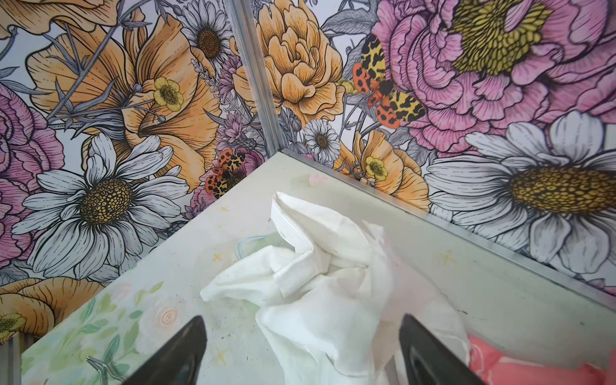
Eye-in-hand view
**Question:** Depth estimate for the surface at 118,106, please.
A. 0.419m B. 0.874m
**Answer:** A

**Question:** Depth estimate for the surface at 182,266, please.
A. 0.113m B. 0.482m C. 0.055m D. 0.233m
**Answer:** B

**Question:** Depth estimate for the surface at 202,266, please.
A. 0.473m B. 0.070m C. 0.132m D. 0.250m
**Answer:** A

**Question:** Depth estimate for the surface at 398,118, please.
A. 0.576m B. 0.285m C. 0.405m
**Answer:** C

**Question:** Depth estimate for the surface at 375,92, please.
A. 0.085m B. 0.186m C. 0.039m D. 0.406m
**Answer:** D

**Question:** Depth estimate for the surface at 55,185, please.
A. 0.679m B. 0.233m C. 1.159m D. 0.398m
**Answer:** D

